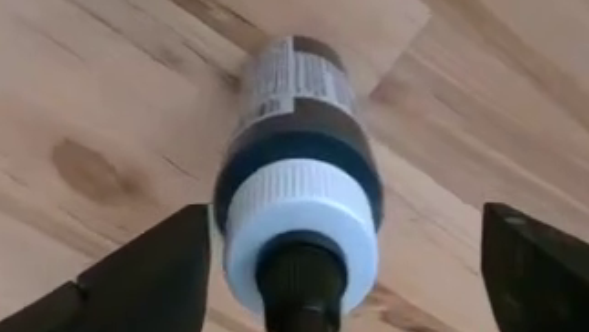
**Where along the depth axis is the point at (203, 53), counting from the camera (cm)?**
Roughly 18.4cm.

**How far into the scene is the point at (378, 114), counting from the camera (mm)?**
Roughly 192mm.

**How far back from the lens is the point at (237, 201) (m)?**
Roughly 0.110m.

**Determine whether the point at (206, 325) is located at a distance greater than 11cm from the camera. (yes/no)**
Yes.

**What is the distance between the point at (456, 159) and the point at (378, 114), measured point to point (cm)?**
Roughly 3.2cm.

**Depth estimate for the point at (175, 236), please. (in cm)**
Roughly 9.1cm.

